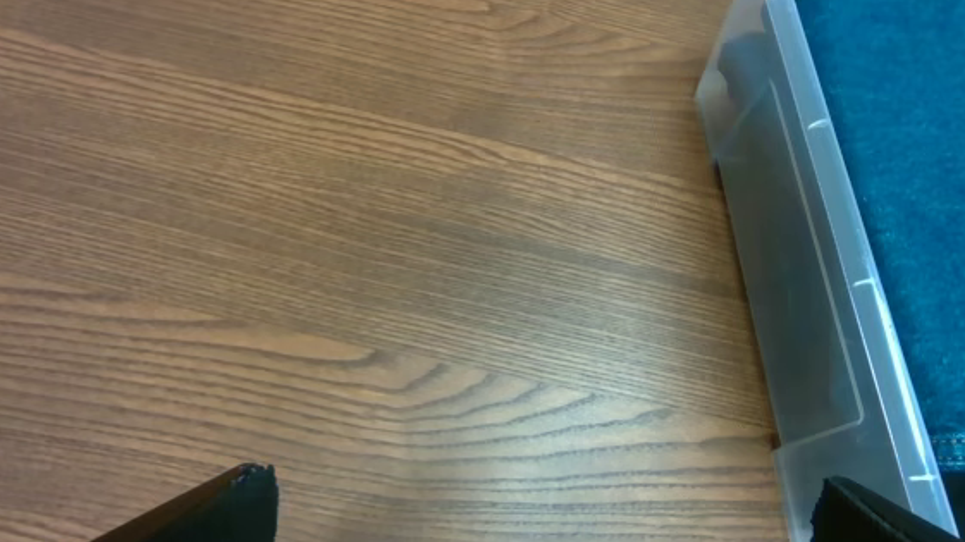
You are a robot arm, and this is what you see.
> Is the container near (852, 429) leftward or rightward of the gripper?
Right.
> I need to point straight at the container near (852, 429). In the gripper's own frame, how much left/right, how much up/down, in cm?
14.3cm to the right, 9.4cm down.
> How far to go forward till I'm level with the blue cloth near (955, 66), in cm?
25.2cm.
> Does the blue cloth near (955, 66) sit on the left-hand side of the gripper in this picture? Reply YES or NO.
NO.
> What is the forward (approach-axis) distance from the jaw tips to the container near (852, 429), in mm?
132mm.
